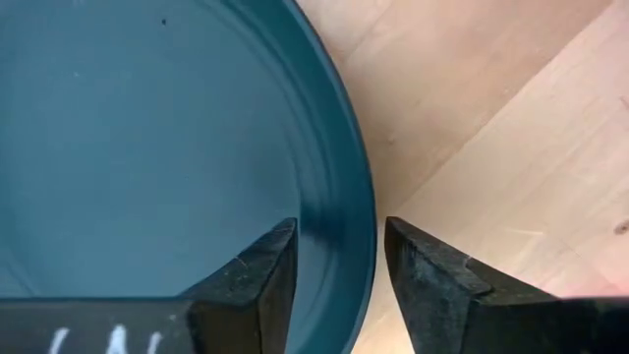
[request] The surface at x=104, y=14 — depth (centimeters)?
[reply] I'd say 11.1 centimeters.
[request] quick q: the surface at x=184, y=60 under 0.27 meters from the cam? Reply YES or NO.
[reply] YES
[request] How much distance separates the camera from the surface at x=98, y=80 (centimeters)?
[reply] Around 12.0 centimeters.
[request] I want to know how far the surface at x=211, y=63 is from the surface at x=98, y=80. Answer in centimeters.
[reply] Around 4.7 centimeters.
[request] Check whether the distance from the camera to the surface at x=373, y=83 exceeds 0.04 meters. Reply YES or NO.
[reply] YES
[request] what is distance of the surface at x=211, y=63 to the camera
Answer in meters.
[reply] It's 0.112 meters away.
